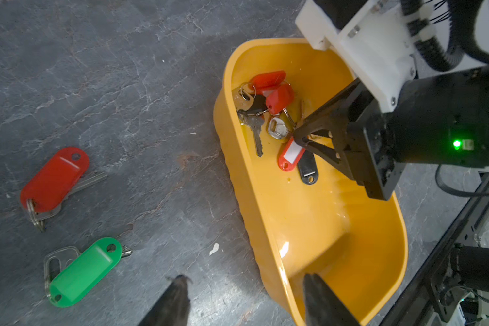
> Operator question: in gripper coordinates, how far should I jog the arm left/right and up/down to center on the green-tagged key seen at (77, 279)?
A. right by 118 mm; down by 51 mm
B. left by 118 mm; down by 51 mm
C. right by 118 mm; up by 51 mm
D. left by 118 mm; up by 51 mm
B
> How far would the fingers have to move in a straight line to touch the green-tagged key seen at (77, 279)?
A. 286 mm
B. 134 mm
B
